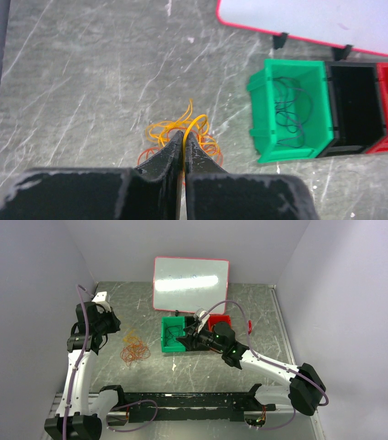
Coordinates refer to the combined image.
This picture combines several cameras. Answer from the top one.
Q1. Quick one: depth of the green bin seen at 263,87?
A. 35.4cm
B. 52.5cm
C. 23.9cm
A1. A

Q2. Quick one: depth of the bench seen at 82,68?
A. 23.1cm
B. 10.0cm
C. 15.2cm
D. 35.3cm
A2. D

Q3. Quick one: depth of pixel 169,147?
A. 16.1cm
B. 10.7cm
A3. B

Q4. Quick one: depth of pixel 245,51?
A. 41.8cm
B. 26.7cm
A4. A

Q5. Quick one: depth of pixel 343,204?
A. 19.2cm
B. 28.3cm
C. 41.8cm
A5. C

